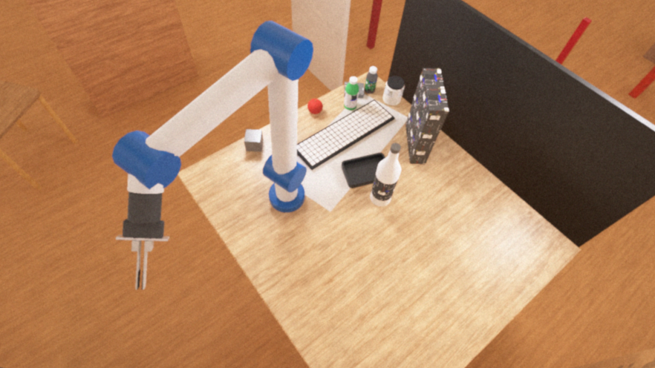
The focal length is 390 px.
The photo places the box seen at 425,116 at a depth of 4.3 feet.
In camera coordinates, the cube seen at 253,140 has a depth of 4.8 feet.
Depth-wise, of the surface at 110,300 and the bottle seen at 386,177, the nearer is the bottle seen at 386,177.
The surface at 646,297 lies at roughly 7.2 feet from the camera.
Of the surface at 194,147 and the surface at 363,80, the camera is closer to the surface at 363,80.
